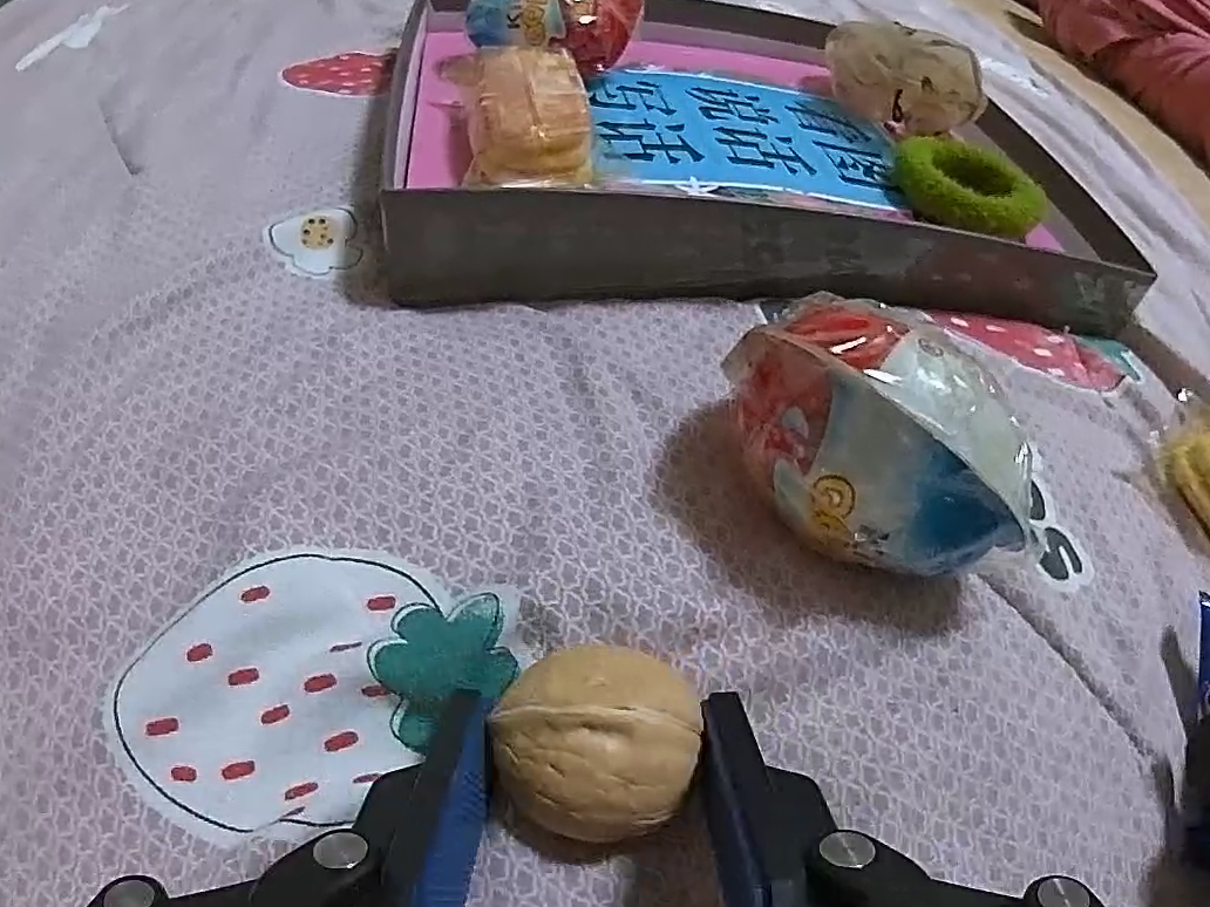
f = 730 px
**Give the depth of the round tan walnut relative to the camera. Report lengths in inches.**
4.1 inches

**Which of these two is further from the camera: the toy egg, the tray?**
the tray

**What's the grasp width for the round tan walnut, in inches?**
1.3 inches

